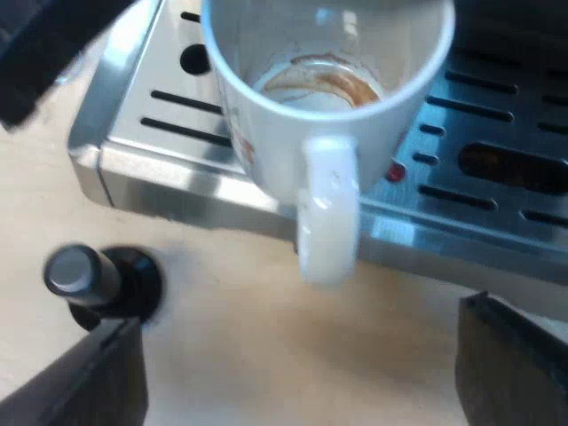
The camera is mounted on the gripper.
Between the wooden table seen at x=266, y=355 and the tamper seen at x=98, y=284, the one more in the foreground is the tamper.
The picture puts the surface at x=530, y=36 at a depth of 279 millimetres.
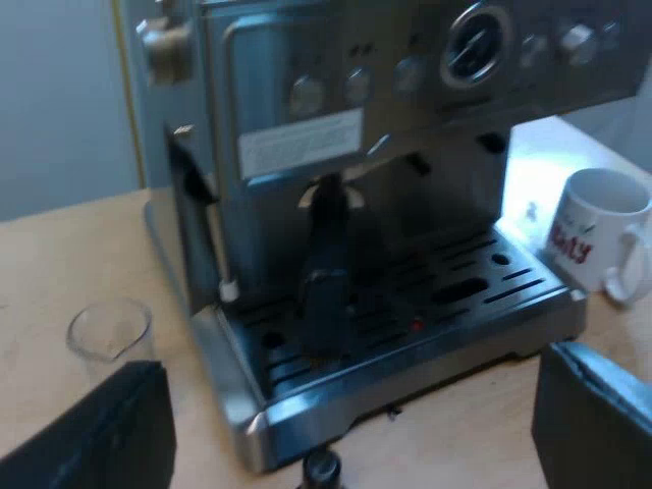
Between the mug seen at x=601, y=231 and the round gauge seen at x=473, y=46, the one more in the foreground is the round gauge.
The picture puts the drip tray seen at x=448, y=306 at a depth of 516 millimetres.
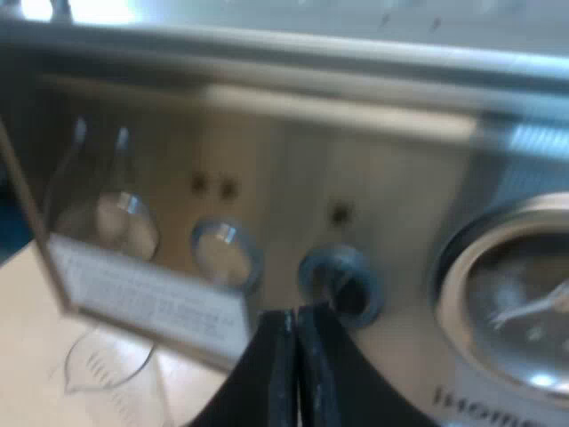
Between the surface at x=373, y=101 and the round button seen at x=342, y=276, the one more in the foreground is the surface at x=373, y=101.
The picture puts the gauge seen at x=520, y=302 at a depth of 105 millimetres.
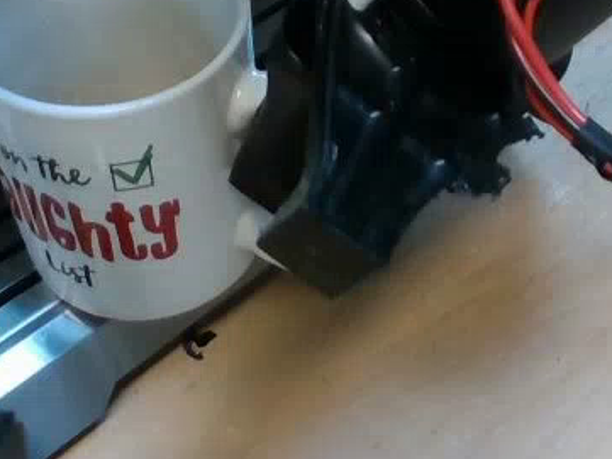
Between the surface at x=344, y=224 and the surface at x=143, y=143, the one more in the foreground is the surface at x=344, y=224.
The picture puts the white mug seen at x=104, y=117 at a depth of 265 millimetres.
